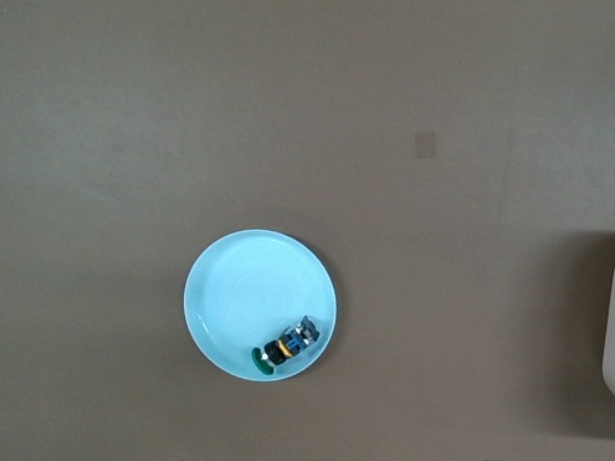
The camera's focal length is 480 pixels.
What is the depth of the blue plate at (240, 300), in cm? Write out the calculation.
Actual span ≈ 18.8 cm
Edges: (184, 306), (337, 306)
Span in pixels = 337 - 184 = 153 px
Depth = focal length × actual span / span in pixels = 480 × 18.8 / 153 = 59.0 cm
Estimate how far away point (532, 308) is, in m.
0.585
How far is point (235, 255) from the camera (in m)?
0.591
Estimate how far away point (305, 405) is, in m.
0.620
